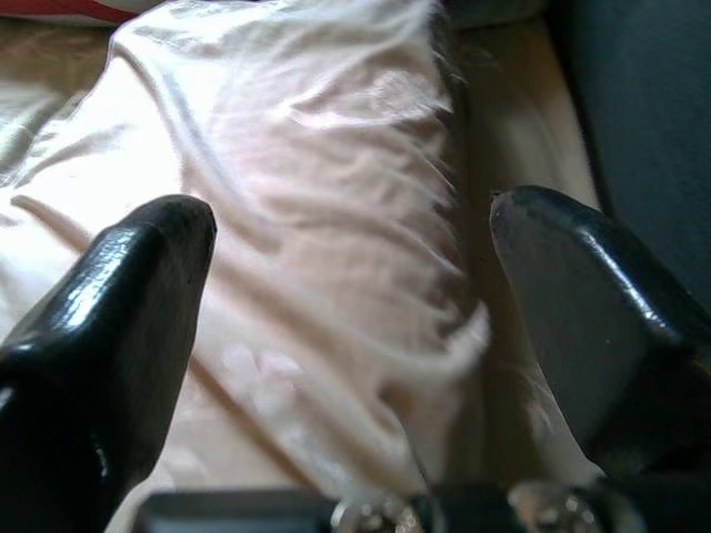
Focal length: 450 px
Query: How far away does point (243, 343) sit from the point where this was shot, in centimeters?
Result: 22.7 cm
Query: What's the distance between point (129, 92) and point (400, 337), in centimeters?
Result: 35.0 cm
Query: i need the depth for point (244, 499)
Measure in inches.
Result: 1.7 in
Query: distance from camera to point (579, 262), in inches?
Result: 2.7 in
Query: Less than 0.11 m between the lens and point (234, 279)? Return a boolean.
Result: False
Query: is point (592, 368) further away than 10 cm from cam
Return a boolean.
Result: False
